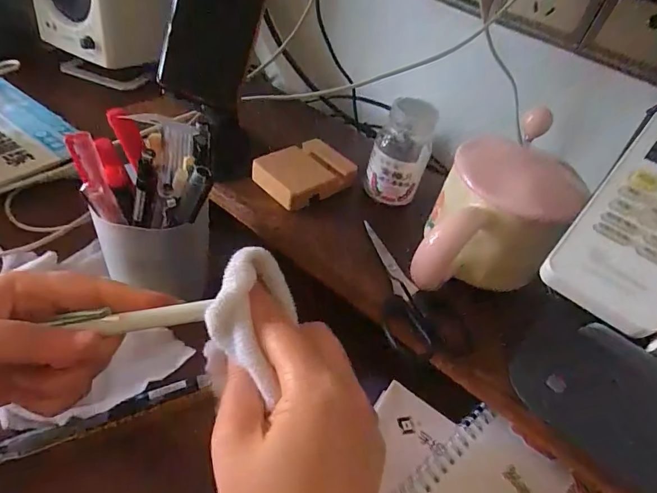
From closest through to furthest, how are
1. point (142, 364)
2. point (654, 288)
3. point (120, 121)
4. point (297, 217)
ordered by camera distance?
point (654, 288), point (120, 121), point (142, 364), point (297, 217)

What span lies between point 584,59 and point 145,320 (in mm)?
427

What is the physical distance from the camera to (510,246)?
0.922ft

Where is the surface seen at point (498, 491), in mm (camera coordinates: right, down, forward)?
(104, 150, 254)

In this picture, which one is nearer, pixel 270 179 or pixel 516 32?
pixel 270 179

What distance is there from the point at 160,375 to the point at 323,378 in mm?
171

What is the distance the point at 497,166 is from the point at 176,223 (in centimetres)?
21.6

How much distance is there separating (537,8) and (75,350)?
17.79 inches

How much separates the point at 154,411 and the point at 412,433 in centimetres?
17.7

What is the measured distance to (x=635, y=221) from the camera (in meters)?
0.20

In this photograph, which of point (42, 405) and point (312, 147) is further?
point (312, 147)

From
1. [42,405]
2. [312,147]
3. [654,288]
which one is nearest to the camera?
[654,288]

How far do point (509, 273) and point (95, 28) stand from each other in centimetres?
54.8

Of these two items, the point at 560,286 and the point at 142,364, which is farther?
the point at 142,364

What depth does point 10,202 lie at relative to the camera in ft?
1.22

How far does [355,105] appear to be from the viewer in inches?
18.73

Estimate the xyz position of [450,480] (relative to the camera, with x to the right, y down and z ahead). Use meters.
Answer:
(0.075, 0.145, 0.256)

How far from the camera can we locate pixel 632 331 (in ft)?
0.61

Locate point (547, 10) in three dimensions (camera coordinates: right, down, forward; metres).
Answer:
(0.199, -0.214, 0.377)

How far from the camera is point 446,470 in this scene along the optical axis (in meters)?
0.26

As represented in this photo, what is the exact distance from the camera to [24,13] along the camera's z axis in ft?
1.72

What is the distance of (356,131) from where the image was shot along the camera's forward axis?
49.5 centimetres

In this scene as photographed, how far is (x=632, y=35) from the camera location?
0.35 meters
